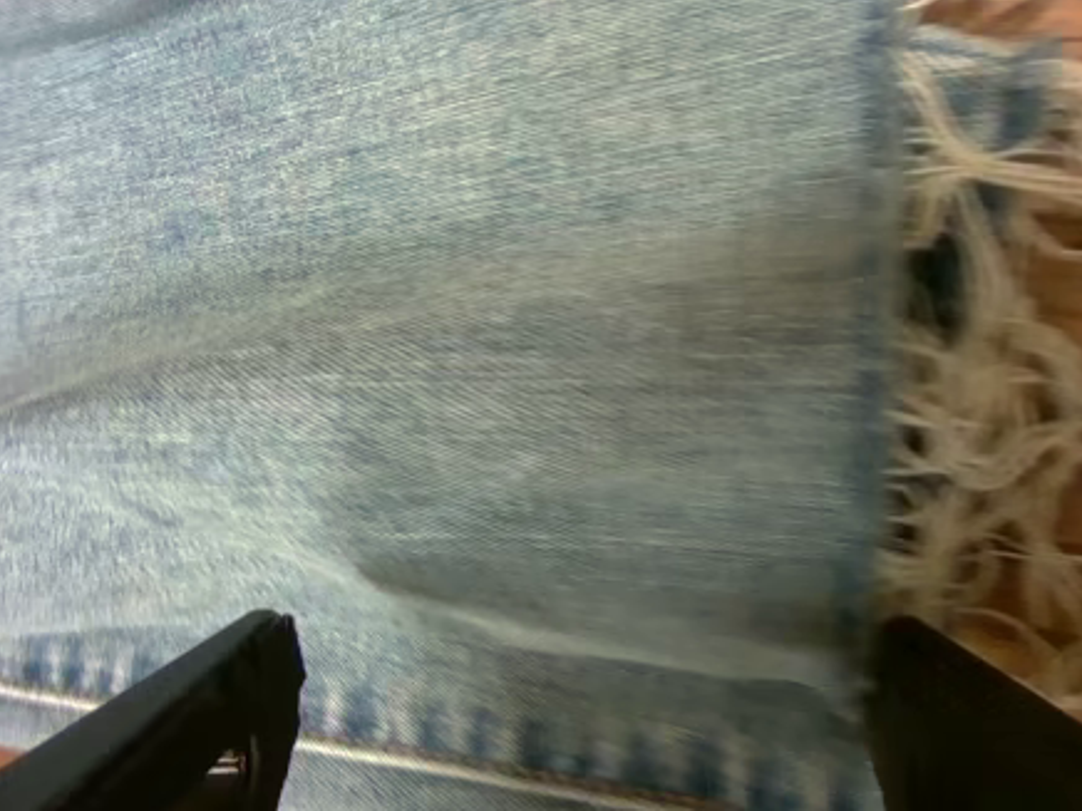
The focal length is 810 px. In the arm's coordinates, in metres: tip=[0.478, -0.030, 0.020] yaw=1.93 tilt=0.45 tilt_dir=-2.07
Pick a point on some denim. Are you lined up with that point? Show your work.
Denim: pixel (346, 251)
Spot straight below the gripper: (624, 590)
Gap right in the picture ≈ -0.045 m
Gap up in the picture ≈ 0.049 m
Picture right, in the arm's axes = (cos(yaw), sin(yaw)) = (cos(1.93), sin(1.93)) = (-0.352, 0.936)
Picture up, in the arm's axes = (-sin(yaw), cos(yaw)) = (-0.936, -0.352)
Move = gap right × picture right + gap up × picture up = -0.045 × (-0.352, 0.936) + 0.049 × (-0.936, -0.352) = (-0.030, -0.059) m
Target = tip + move = (0.478, -0.030) + (-0.030, -0.059) = (0.448, -0.089) m
Length of the move = √((-0.030)² + (-0.059)²) = 0.066 m
Lined up (within 0.02 m)? 0.066 ≥ 0.02, so no
